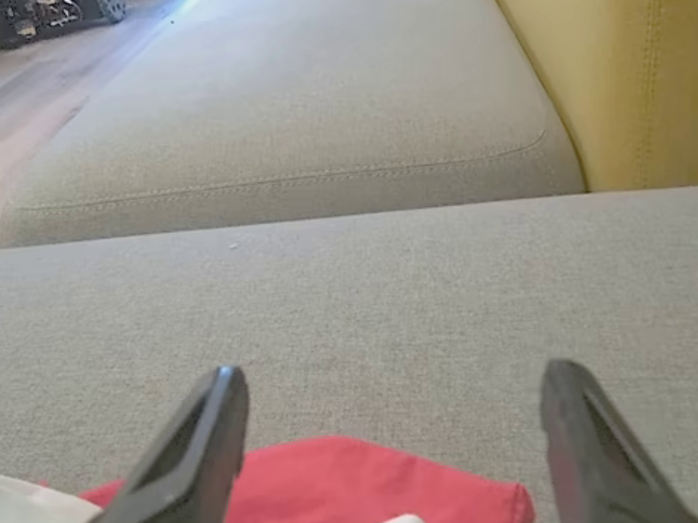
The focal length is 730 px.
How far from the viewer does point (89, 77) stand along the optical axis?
8.404ft

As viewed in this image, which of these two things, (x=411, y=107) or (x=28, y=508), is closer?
(x=28, y=508)

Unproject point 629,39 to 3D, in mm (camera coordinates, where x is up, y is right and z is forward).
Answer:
(171, 216, 569)

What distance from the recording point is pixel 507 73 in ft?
2.59

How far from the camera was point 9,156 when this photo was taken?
76.57 inches

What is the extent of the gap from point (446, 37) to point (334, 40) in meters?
0.14

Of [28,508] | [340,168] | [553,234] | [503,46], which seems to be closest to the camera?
[28,508]

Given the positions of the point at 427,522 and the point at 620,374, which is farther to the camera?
the point at 620,374

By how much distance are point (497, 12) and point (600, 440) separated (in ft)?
3.42

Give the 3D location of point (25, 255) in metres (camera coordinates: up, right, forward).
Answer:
(0.003, -0.222, 0.515)

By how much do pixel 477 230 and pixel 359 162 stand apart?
25.1 cm

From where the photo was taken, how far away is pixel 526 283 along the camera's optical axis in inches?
14.29

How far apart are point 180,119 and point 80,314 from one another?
1.271ft

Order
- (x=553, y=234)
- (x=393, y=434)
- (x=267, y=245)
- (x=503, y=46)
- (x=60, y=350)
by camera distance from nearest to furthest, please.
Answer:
(x=393, y=434) < (x=60, y=350) < (x=553, y=234) < (x=267, y=245) < (x=503, y=46)

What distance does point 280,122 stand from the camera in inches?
28.24

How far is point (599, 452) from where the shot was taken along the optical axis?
87 mm

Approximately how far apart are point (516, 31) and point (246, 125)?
1.675 feet

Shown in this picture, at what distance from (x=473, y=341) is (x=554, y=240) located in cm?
11.0

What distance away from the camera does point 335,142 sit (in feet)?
2.23

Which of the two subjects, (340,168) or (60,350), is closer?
(60,350)

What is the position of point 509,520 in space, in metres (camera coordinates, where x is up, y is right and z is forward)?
(-0.069, 0.042, 0.187)

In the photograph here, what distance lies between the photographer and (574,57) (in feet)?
2.29

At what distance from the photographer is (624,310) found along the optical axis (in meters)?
0.33
